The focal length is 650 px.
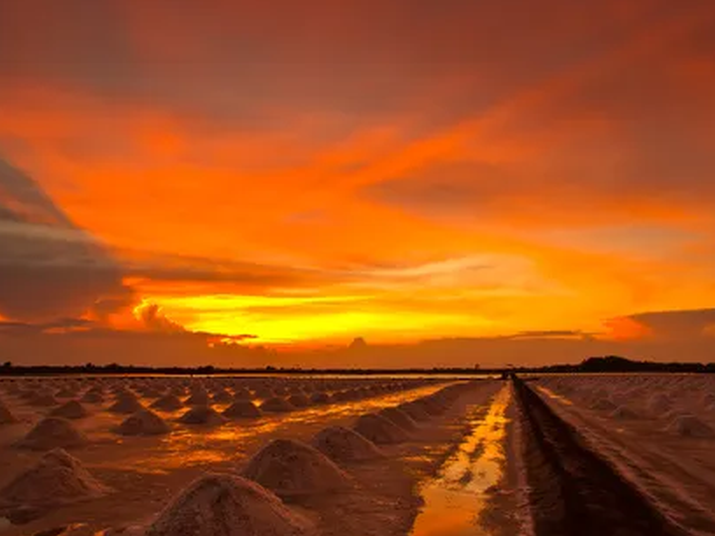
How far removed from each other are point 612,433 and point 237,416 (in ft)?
52.9

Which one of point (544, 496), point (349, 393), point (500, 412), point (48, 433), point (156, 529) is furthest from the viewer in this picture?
point (349, 393)

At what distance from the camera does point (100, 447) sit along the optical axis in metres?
19.0

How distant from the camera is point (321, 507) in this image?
1114cm

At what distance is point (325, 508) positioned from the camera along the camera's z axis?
11011mm

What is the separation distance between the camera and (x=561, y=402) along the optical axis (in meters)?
46.2

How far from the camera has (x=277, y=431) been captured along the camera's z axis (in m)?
24.6

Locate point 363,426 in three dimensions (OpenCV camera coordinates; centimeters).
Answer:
(17, 510, 2076)

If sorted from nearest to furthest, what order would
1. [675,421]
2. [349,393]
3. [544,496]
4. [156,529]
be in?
1. [156,529]
2. [544,496]
3. [675,421]
4. [349,393]

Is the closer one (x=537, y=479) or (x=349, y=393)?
(x=537, y=479)

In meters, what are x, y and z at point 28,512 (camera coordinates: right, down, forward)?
(-5.37, 4.00, 10.32)

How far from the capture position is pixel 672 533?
9438 mm

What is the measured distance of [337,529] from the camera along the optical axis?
9.60 meters

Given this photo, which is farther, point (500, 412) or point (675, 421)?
point (500, 412)

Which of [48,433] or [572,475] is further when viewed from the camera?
[48,433]

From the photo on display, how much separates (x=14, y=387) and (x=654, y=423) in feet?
176

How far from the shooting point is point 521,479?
1436 cm

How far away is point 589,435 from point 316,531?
17162mm

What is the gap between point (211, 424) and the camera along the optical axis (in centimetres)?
2654

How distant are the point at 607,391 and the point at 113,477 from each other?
50.9 meters

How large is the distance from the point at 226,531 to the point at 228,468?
7.10 meters

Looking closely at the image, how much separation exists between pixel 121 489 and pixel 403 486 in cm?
563

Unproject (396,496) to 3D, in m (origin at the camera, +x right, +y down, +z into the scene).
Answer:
(0.73, 4.33, 12.27)
